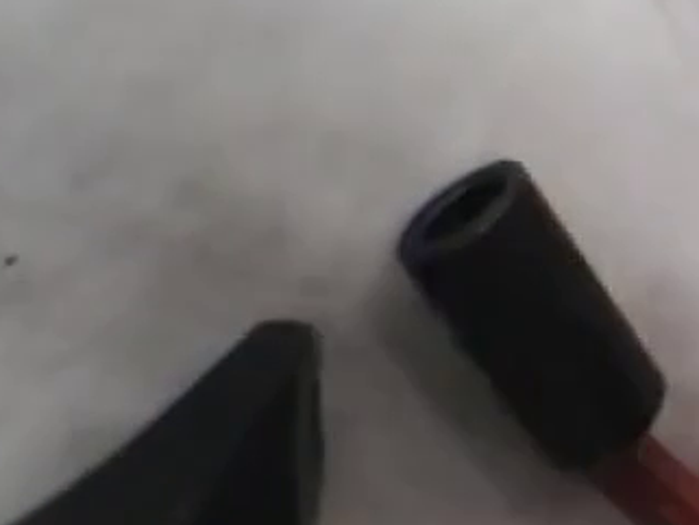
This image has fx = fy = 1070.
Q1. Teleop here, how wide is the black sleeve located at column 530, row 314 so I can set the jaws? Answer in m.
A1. I'd estimate 0.017 m.

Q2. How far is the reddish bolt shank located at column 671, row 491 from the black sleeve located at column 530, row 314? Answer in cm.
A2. They're about 4.0 cm apart.

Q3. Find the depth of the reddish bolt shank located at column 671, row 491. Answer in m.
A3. That's 0.140 m.

